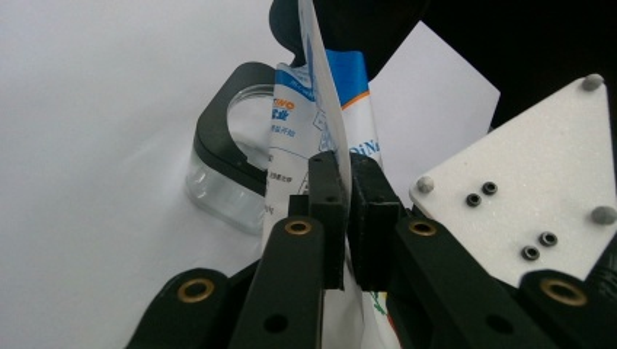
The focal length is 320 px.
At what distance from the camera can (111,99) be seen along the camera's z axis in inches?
8.90

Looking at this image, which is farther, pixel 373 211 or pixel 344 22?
pixel 344 22

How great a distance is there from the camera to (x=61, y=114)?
8.19 inches

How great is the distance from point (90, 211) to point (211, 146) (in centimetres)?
10.0

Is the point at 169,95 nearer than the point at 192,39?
Yes

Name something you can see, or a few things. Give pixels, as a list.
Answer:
- clear jar (226, 170)

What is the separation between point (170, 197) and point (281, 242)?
170 mm

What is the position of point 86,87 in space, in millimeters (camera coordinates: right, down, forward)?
(-157, -61, 222)

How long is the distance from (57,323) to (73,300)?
0.47 inches

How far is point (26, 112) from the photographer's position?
0.200m

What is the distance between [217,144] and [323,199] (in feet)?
0.298

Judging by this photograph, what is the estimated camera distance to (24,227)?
0.572 ft

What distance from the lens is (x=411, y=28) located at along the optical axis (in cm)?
17.1

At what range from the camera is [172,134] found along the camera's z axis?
0.234 meters

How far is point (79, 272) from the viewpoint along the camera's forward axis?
0.576 feet

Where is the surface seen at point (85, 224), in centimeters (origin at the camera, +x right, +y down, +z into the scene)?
(-13.2, 3.0, 18.6)

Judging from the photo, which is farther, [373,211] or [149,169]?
[149,169]

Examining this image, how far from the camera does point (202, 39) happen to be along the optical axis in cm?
28.5
